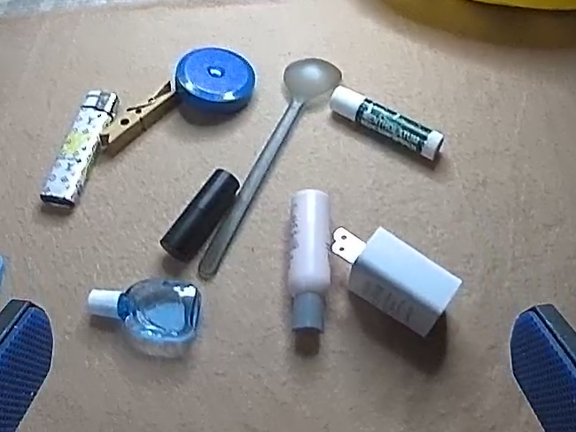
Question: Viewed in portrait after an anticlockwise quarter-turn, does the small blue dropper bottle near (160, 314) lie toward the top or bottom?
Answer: bottom

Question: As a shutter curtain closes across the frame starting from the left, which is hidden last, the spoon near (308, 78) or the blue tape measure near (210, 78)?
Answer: the spoon

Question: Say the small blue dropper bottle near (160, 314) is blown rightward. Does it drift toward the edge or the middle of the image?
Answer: the middle

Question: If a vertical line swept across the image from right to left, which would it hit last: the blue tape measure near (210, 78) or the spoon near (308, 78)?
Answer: the blue tape measure

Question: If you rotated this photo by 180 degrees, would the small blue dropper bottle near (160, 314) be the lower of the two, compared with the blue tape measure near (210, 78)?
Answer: no

